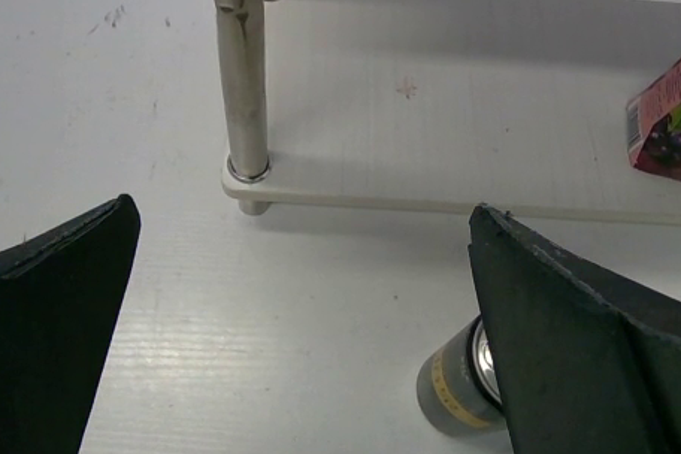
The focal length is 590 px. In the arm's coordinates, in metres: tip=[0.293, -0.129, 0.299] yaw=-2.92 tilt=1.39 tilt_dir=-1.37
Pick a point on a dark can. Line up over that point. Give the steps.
Dark can: at (460, 387)
Where the gripper would land: (274, 375)
Offset right in the picture ≈ 0.094 m
Offset up in the picture ≈ -0.019 m
Picture right, in the arm's axes = (cos(yaw), sin(yaw)) = (cos(-2.92), sin(-2.92)) = (-0.976, -0.220)
Picture up, in the arm's axes = (-sin(yaw), cos(yaw)) = (0.220, -0.976)
Move = offset right × picture right + offset up × picture up = 0.094 × (-0.976, -0.220) + (-0.019) × (0.220, -0.976) = (-0.096, -0.002) m
Target = tip + move = (0.293, -0.129) + (-0.096, -0.002) = (0.197, -0.131) m
Distance to move = √((-0.096)² + (-0.002)²) = 0.096 m
Already lined up (within 0.02 m)? 0.096 ≥ 0.02, so no
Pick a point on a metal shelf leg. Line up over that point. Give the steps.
Metal shelf leg: at (230, 9)
Where the gripper would land: (274, 375)
Offset right in the picture ≈ -0.030 m
Offset up in the picture ≈ 0.111 m
Picture right, in the arm's axes = (cos(yaw), sin(yaw)) = (cos(-2.92), sin(-2.92)) = (-0.976, -0.220)
Picture up, in the arm's axes = (-sin(yaw), cos(yaw)) = (0.220, -0.976)
Move = offset right × picture right + offset up × picture up = -0.030 × (-0.976, -0.220) + 0.111 × (0.220, -0.976) = (0.054, -0.102) m
Target = tip + move = (0.293, -0.129) + (0.054, -0.102) = (0.347, -0.231) m
Distance to move = √(0.054² + (-0.102)²) = 0.115 m
Already lined up (within 0.02 m)? 0.115 ≥ 0.02, so no
